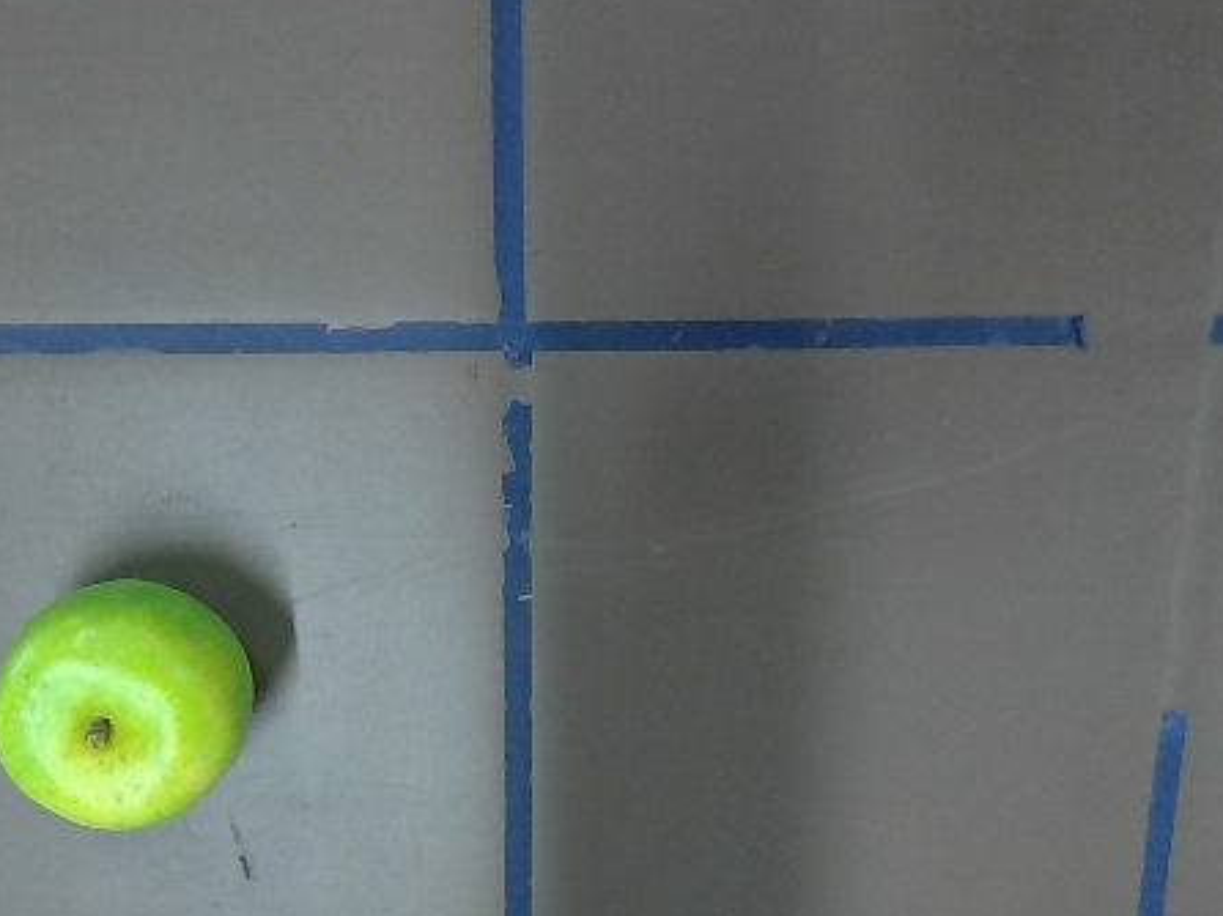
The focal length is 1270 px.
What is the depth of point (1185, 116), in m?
0.412
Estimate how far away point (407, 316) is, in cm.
42.5
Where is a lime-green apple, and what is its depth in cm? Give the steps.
Position in the image: (119, 711)
Edges: (66, 815), (179, 589)
Apparent size = sqrt((179 - 66)^2 + (815 - 589)^2) = 253 px
Physical size ≈ 8.0 cm
Depth = focal length * physical size / apparent size = 1270 * 8.0 / 253 = 40.2 cm
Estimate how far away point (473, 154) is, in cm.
41.3
